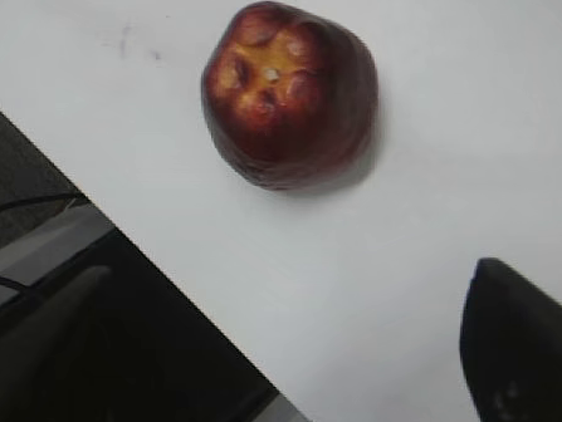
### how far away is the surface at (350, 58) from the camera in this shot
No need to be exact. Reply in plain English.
The surface at (350, 58) has a depth from the camera of 21 cm.

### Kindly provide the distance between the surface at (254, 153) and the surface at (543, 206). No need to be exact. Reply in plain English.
The vector from the surface at (254, 153) to the surface at (543, 206) has a length of 12 cm.

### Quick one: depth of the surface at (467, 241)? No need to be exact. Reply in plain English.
Measured from the camera, the surface at (467, 241) is 25 cm away.

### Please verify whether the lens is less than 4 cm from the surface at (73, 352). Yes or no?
no

